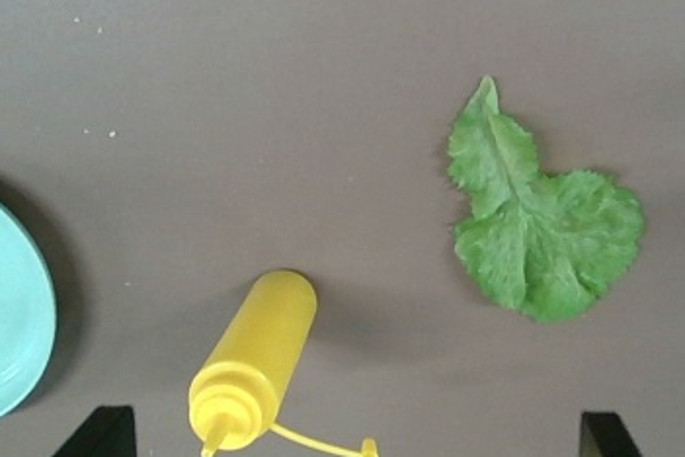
A horizontal scan of the image sees the yellow squeeze bottle at [239, 389] before the green lettuce leaf. At which edge, right or left, does the scan finish?
Right.
If the green lettuce leaf swapped spots with whatever lies at the centre of the frame, would the green lettuce leaf head left or right?
Left.
